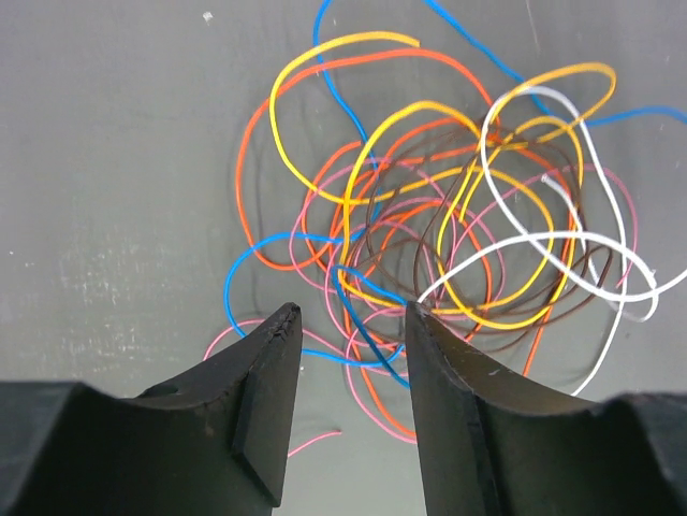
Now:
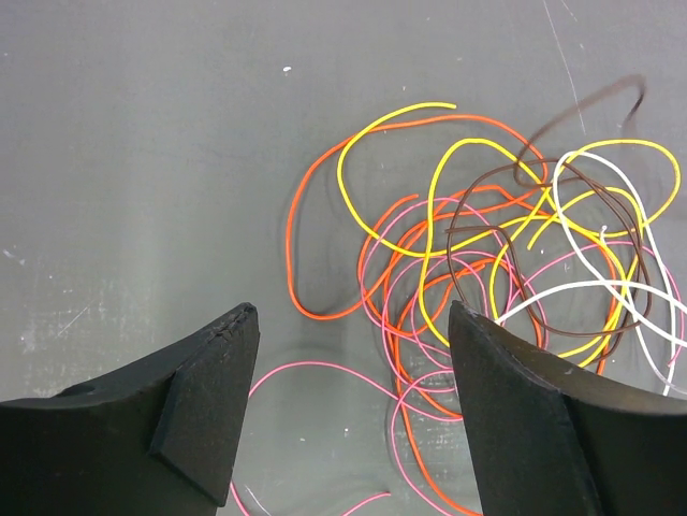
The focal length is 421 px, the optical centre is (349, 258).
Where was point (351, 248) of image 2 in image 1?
[294, 201]
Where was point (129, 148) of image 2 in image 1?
[60, 121]
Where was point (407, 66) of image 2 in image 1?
out of view
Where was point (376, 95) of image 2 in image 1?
[305, 35]
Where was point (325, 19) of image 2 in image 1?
out of view
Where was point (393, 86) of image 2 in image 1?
[323, 23]
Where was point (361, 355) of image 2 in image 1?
[309, 300]
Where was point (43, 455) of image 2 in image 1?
on the gripper
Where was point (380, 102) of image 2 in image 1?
[310, 43]
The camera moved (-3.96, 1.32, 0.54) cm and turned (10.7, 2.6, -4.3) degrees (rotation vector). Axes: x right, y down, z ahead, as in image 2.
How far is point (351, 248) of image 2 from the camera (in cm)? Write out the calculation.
Same point in image 1: (294, 201)
Lens distortion: small
With the camera's turn undone = (294, 201) rotated by (-10.7, -2.6, 4.3) degrees = (276, 275)
Parallax in x = 276 - 351 = -75 px
Pixels from centre = 276 - 349 = -73 px
Depth = (focal length · move right - pixels from centre · move ahead) / parallax = (421 · (-3.96) - (-73) · 0.54) / (-75) = (-1667.16 - (-39.42)) / (-75) = -1627.74 / (-75) = 21.7 cm
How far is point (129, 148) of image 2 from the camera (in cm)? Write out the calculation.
Same point in image 1: (60, 121)
Lens distortion: small
With the camera's turn undone = (60, 121) rotated by (-10.7, -2.6, 4.3) degrees = (54, 180)
Parallax in x = 54 - 129 = -75 px
Pixels from centre = 54 - 349 = -295 px
Depth = (focal length · move right - pixels from centre · move ahead) / parallax = (421 · (-3.96) - (-295) · 0.54) / (-75) = (-1667.16 - (-159.3)) / (-75) = -1507.86 / (-75) = 20.1 cm
